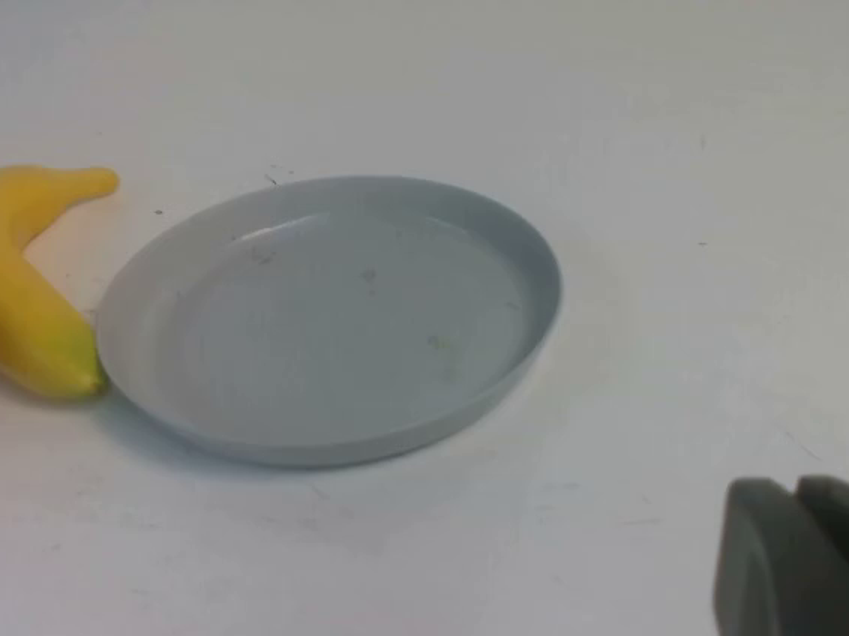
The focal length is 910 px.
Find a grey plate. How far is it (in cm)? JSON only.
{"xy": [332, 315], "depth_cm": 40.0}
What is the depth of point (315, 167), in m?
0.512
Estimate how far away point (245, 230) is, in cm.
44.5
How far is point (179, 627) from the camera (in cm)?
28.4
